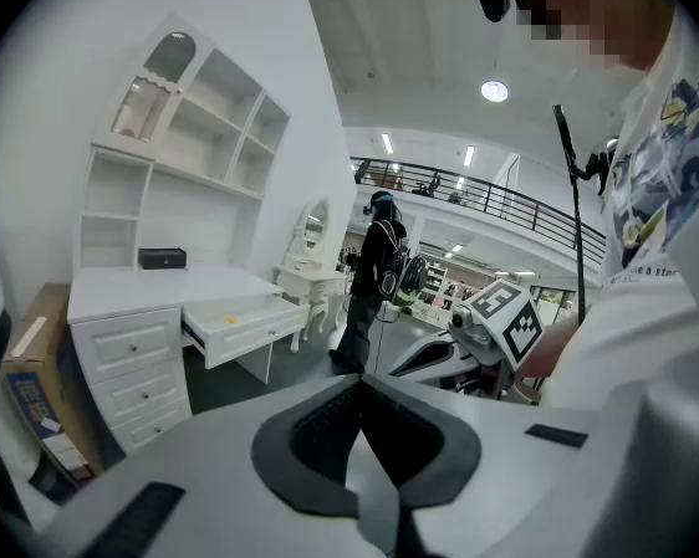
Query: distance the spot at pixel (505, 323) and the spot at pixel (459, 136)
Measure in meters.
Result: 5.54m
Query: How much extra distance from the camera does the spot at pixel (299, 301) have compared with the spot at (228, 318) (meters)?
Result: 0.89m
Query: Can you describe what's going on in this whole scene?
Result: This is a wide-angle view over a gripper in a bright, white indoor space with a railed upper level. On the left is a white desk with shelves above it and an open drawer, with a smaller white vanity table beyond it. A person in dark clothing with a backpack and headgear stands in the middle, while someone in a white printed shirt is close on the right near another device carrying black-and-white square markers.
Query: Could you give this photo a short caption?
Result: Gripper's view of a bright white showroom-like space
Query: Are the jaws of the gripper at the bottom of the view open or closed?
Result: They look at least partly open.
